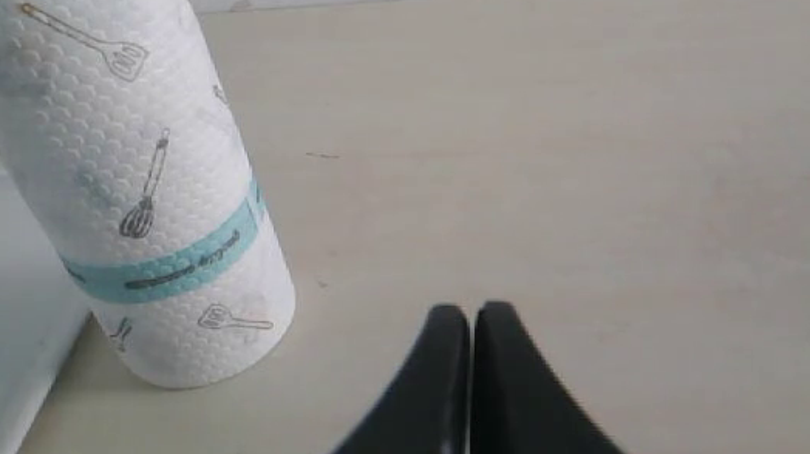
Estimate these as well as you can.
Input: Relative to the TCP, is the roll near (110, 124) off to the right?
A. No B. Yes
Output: A
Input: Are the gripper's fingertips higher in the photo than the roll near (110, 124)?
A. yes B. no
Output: B
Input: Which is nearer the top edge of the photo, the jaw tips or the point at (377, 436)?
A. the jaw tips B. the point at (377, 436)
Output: A
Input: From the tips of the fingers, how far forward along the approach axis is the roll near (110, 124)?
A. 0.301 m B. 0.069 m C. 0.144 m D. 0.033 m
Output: C
